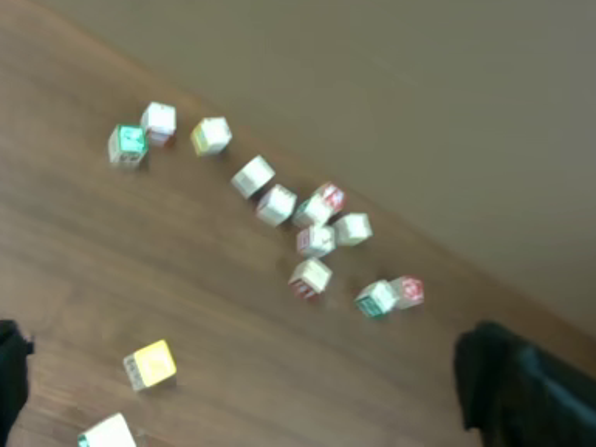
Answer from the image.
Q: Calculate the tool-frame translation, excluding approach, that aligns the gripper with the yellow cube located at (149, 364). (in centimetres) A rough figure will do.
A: 9 left, then 26 down
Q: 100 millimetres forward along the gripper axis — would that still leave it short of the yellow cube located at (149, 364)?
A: yes
